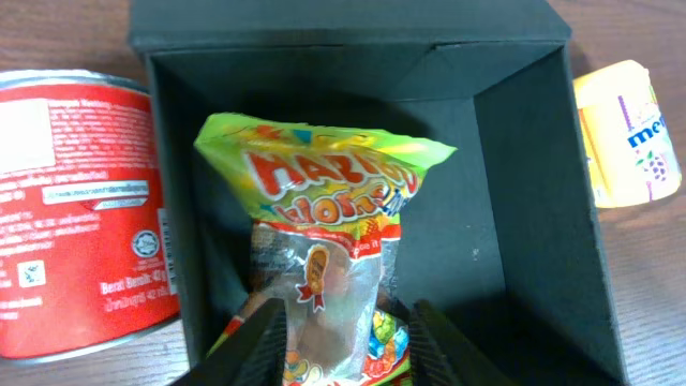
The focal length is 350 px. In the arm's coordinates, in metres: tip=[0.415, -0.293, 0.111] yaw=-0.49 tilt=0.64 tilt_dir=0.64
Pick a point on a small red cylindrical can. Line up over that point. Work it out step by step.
Small red cylindrical can: at (89, 278)
Spot straight below the gripper: (308, 290)
Gap right in the image: about -0.078 m
Gap up in the image: about 0.005 m
Image right, in the arm's axes = (cos(yaw), sin(yaw)) = (cos(-0.49), sin(-0.49)) = (0.882, -0.471)
Image up, in the arm's axes = (-sin(yaw), cos(yaw)) = (0.471, 0.882)
Move = gap right * image right + gap up * image up = -0.078 * (0.882, -0.471) + 0.005 * (0.471, 0.882) = (-0.066, 0.041) m
Target = tip + move = (0.415, -0.293) + (-0.066, 0.041) = (0.349, -0.252) m
Distance to move = sqrt((-0.066)^2 + 0.041^2) = 0.078 m
Already lined up (within 0.02 m)? 0.078 >= 0.02, so no
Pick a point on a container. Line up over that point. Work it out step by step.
Container: at (442, 70)
Spot straight below the gripper: (308, 290)
Gap right in the image: about 0.072 m
Gap up in the image: about 0.109 m
Image right, in the arm's axes = (cos(yaw), sin(yaw)) = (cos(-0.49), sin(-0.49)) = (0.882, -0.471)
Image up, in the arm's axes = (-sin(yaw), cos(yaw)) = (0.471, 0.882)
Move = gap right * image right + gap up * image up = 0.072 * (0.882, -0.471) + 0.109 * (0.471, 0.882) = (0.115, 0.062) m
Target = tip + move = (0.415, -0.293) + (0.115, 0.062) = (0.530, -0.231) m
Distance to move = sqrt(0.115^2 + 0.062^2) = 0.131 m
Already lined up (within 0.02 m)? 0.131 >= 0.02, so no
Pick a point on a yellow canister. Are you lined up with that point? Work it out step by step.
Yellow canister: at (635, 172)
Spot straight below the gripper: (308, 290)
Gap right in the image: about 0.215 m
Gap up in the image: about 0.064 m
Image right, in the arm's axes = (cos(yaw), sin(yaw)) = (cos(-0.49), sin(-0.49)) = (0.882, -0.471)
Image up, in the arm's axes = (-sin(yaw), cos(yaw)) = (0.471, 0.882)
Move = gap right * image right + gap up * image up = 0.215 * (0.882, -0.471) + 0.064 * (0.471, 0.882) = (0.220, -0.045) m
Target = tip + move = (0.415, -0.293) + (0.220, -0.045) = (0.635, -0.338) m
Distance to move = sqrt(0.220^2 + (-0.045)^2) = 0.225 m
Lined up (within 0.02 m)? 0.225 >= 0.02, so no
